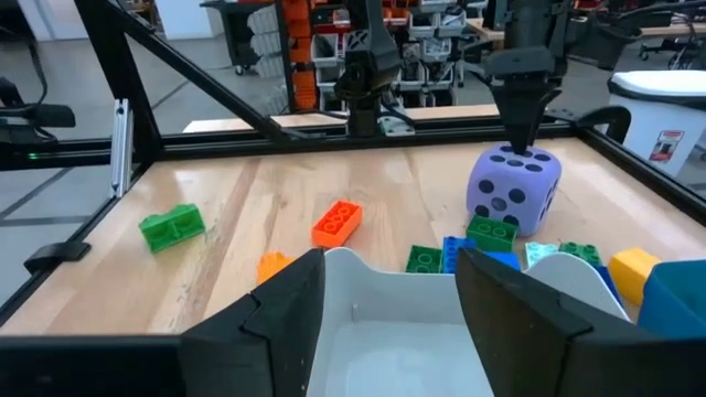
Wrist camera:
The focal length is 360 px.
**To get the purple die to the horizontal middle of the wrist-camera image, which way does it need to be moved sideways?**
Left

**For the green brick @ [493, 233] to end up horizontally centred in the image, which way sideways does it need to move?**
Left

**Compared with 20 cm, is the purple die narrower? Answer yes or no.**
Yes

